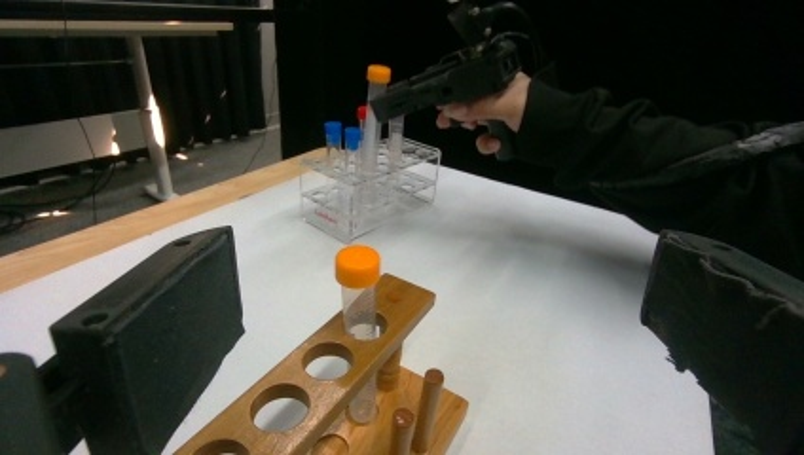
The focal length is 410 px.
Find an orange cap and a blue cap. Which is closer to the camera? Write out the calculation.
Orange cap: pixel (359, 256), depth ≈ 19.1 cm
Blue cap: pixel (353, 131), depth ≈ 40.0 cm
Compare the depths: 19.1 < 40.0
Closer to the camera: orange cap
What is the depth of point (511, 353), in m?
0.319
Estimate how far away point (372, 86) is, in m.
0.387
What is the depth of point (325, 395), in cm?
17.0
